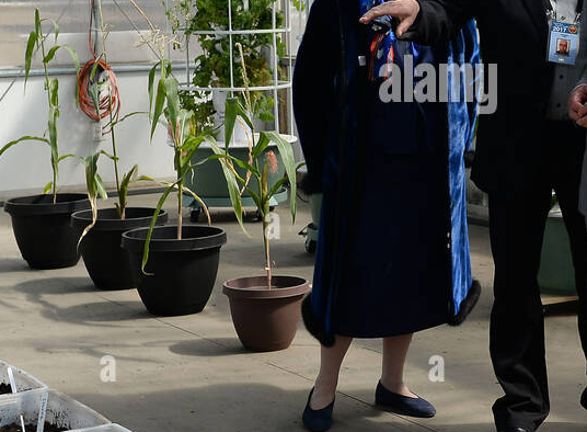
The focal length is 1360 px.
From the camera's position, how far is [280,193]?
687 cm

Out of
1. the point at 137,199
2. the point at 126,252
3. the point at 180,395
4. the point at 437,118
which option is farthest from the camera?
the point at 137,199

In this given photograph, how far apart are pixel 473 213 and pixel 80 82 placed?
2.67 meters

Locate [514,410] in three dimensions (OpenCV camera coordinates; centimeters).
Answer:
(57, 51, 355)

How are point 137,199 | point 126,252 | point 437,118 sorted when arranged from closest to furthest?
1. point 437,118
2. point 126,252
3. point 137,199

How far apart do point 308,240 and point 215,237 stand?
1.10m

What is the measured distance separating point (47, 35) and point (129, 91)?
1344 millimetres

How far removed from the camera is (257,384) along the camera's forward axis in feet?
14.4

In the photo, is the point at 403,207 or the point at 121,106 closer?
the point at 403,207

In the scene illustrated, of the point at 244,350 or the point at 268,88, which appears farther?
the point at 268,88

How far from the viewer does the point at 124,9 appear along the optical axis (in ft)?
29.1

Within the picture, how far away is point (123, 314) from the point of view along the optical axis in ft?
18.0

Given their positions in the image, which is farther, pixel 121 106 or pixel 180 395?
pixel 121 106

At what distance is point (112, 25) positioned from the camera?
8.82 m

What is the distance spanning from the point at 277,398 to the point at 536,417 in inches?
37.5

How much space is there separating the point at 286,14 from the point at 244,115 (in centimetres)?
338

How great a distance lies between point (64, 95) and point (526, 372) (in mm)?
5696

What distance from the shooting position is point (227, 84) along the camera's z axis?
7.55 meters

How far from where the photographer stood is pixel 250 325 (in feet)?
15.6

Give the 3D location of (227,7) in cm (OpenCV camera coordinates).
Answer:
(-36, -113, 744)

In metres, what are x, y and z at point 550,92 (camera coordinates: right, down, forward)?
(0.63, -0.30, 3.32)

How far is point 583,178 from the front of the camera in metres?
3.06

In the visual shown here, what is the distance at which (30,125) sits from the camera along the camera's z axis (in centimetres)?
865
